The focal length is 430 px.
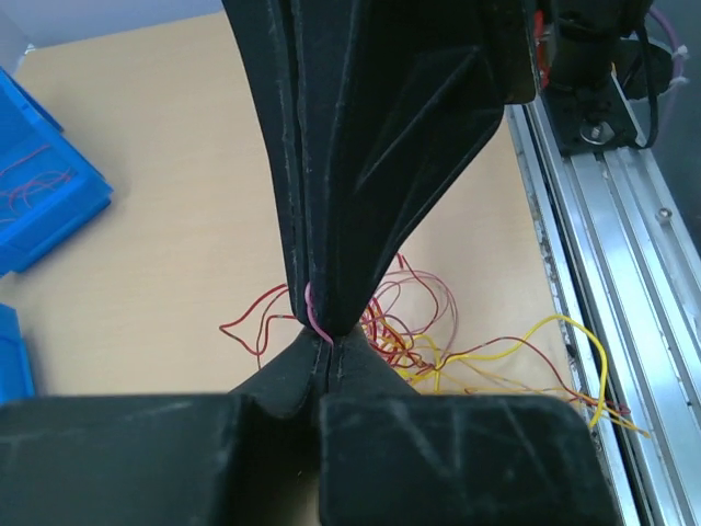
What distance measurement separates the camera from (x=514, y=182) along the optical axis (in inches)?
16.22

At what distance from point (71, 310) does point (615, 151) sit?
1.849 feet

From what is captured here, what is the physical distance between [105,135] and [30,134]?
10.9 cm

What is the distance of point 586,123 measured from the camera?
1.365 ft

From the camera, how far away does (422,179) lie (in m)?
0.116

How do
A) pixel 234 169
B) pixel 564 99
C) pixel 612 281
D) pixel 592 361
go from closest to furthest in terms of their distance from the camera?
pixel 592 361
pixel 612 281
pixel 564 99
pixel 234 169

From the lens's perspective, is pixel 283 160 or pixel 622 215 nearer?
pixel 283 160

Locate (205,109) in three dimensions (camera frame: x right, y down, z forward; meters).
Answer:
(-0.190, -0.205, 0.546)

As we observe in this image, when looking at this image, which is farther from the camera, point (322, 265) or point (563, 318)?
point (563, 318)

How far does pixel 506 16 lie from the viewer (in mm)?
100

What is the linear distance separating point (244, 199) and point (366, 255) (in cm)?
38.2

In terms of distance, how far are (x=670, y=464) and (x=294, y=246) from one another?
32.3 centimetres

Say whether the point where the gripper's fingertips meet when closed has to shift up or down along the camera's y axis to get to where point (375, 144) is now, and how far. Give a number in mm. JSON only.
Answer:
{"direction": "up", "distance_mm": 45}

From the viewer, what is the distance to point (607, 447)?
298mm

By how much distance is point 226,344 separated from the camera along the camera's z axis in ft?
1.273

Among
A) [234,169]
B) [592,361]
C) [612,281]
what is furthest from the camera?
[234,169]

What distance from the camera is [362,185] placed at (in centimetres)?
10.0

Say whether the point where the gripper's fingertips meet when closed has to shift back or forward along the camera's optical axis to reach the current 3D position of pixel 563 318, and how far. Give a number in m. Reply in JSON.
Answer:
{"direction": "forward", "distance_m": 0.191}

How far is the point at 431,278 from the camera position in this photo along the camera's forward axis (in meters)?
0.381

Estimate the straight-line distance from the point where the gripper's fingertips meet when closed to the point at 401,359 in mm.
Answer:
215

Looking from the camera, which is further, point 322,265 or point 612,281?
point 612,281

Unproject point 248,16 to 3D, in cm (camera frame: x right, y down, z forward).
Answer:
(-2.3, -5.6, 9.4)

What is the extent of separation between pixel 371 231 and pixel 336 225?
13mm

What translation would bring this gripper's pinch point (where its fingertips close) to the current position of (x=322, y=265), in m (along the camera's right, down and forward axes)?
(-0.001, -0.017, -0.048)

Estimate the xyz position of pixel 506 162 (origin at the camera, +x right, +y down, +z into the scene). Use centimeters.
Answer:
(15.2, -10.6, 42.4)

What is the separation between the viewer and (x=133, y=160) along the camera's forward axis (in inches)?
20.69

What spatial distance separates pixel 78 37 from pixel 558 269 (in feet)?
2.682
